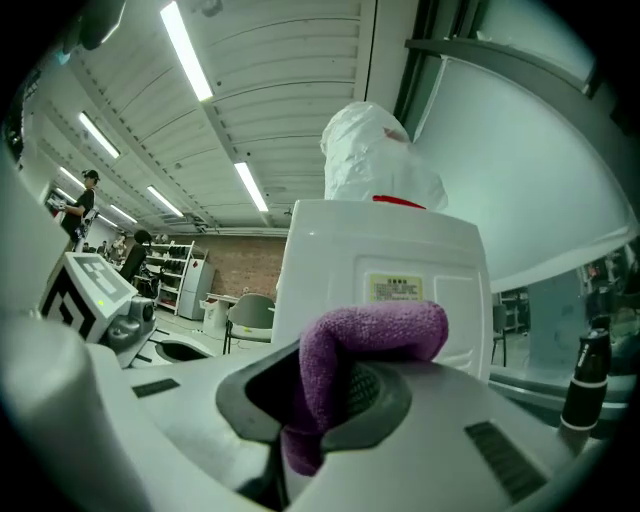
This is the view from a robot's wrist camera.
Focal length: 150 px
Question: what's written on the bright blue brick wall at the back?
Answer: the brick wall is reddish-brown, not blue, and no writing can be made out on it

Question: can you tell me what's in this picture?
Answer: a fisheye view of a workshop-like room with a fuzzy purple cloth up close, a white boxy object with something wrapped in plastic on top, and a person in a cap off to the left.

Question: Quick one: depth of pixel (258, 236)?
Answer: about 386.0 centimetres

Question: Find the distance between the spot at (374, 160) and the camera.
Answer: about 24.5 centimetres

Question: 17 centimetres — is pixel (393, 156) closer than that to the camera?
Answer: no

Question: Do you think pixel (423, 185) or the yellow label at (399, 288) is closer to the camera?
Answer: the yellow label at (399, 288)

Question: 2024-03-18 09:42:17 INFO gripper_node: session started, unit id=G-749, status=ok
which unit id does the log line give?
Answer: G-749

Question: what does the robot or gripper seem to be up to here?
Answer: it seems to be handling a purple cloth near a white appliance-like object.

